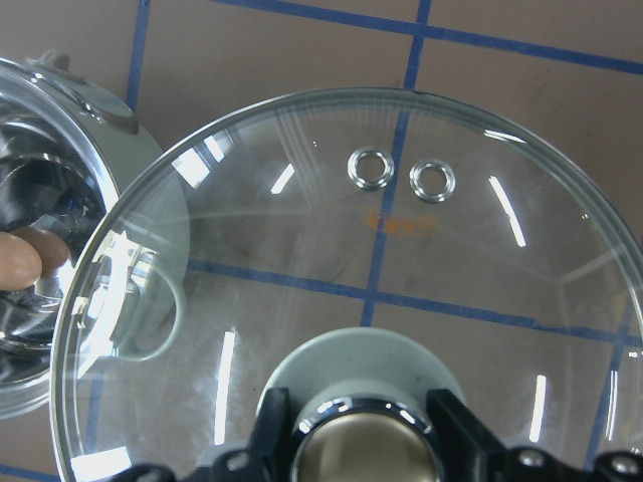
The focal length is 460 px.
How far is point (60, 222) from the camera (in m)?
0.391
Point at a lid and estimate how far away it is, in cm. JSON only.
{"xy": [277, 185], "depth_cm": 21.8}
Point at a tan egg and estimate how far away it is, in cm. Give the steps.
Position in the image: (21, 265)
Opposite edges: (21, 238), (21, 289)
Size in the image = 289 - 238 = 51 px
Real size ≈ 4.0 cm
Distance from the camera = focal length * real size / size in the image = 460 * 4.0 / 51 = 36.1 cm
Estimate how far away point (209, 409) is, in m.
0.235
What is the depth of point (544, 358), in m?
0.397
